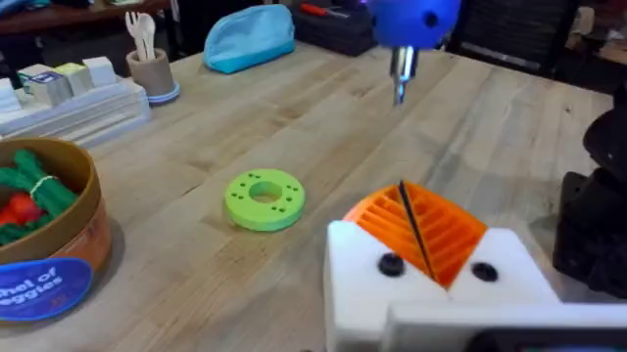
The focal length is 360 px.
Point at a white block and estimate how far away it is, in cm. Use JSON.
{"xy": [99, 65], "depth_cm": 48.2}
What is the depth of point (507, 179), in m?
0.487
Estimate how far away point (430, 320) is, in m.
0.080
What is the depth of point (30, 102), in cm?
44.5
